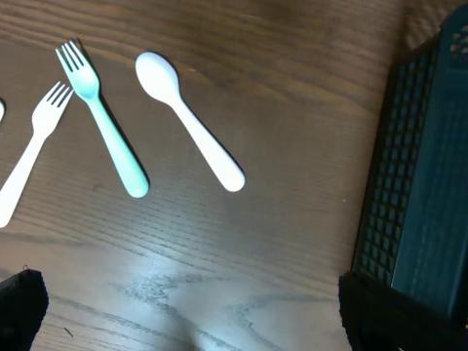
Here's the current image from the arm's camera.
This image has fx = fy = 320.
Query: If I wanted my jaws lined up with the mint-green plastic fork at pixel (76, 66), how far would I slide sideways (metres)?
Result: Probably 0.109 metres to the left.
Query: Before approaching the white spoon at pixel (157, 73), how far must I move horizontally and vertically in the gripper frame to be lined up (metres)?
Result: The gripper should go 0.030 metres to the left and 0.027 metres up.
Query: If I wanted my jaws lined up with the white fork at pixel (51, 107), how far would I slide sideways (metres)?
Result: Probably 0.135 metres to the left.
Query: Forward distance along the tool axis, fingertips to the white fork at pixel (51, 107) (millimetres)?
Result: The white fork at pixel (51, 107): 236 millimetres.
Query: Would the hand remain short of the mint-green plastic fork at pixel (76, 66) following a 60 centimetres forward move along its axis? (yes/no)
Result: No.
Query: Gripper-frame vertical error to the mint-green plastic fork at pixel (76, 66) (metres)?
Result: The gripper should go 0.033 metres up.
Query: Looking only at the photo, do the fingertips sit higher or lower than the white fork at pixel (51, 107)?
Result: In the photo, the fingertips appear lower than the white fork at pixel (51, 107).
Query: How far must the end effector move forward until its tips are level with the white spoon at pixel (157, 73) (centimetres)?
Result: That'd be 24.4 centimetres.
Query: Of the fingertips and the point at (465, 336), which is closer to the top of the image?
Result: The fingertips are closer to the top edge than the point at (465, 336).
